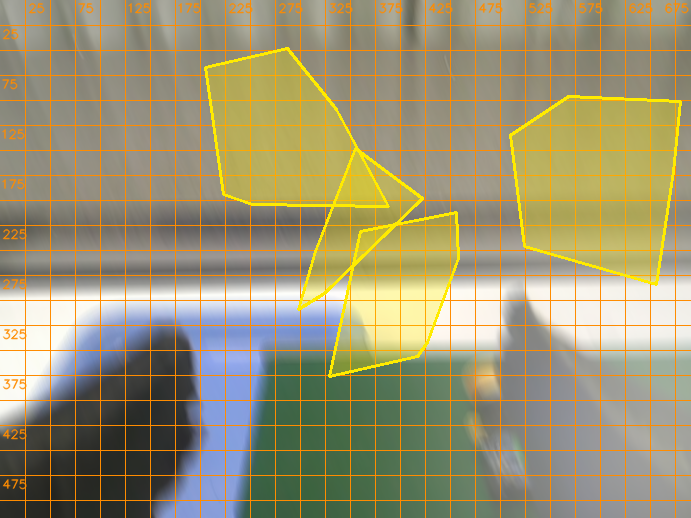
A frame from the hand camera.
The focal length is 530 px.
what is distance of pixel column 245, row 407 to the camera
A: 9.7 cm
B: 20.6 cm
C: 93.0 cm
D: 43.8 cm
D
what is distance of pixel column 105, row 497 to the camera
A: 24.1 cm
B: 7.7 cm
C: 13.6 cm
B
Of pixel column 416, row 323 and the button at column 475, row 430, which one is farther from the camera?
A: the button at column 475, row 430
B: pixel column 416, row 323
B
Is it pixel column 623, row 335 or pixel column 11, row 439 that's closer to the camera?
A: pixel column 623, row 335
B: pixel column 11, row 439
B
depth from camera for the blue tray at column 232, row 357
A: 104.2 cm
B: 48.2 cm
B
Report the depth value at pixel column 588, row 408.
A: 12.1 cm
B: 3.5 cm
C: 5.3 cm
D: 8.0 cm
D
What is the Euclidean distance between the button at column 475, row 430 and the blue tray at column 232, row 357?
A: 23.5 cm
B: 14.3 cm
A
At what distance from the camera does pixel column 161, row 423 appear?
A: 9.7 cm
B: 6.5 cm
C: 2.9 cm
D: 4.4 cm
A
